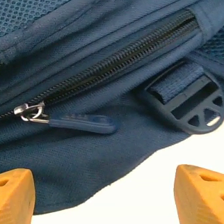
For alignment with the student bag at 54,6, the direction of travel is left.
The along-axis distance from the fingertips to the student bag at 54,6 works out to 0.042 m.
